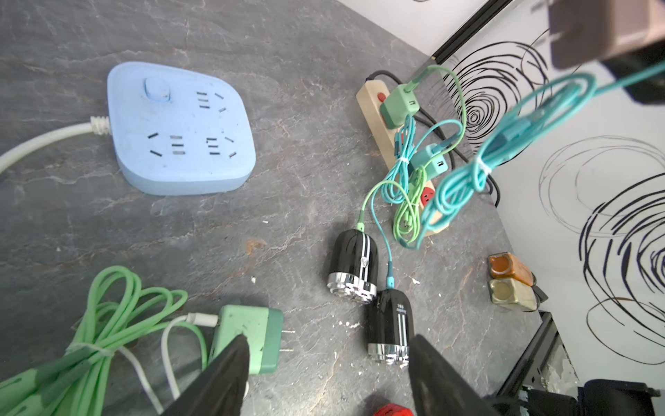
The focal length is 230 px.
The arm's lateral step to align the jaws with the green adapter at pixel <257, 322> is 5.4 cm to the left.
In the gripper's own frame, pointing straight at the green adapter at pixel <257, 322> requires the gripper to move down.
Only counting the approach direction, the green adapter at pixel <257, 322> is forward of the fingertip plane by 5.7 cm.
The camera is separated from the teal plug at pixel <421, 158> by 32.1 cm.
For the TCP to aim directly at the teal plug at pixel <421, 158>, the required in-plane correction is 12.6 cm to the right and 0.3 cm up.
